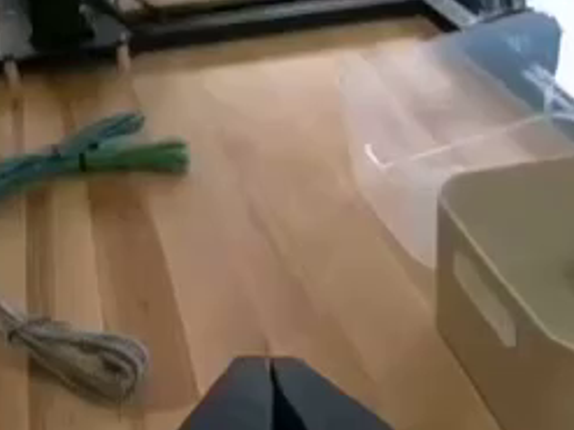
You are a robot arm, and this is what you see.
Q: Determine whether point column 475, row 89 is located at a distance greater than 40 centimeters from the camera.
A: yes
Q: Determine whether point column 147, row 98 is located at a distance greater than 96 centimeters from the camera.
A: no
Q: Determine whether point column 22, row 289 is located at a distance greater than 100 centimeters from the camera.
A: no
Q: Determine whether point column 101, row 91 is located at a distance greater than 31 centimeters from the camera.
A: yes
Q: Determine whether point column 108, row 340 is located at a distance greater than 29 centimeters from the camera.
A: yes
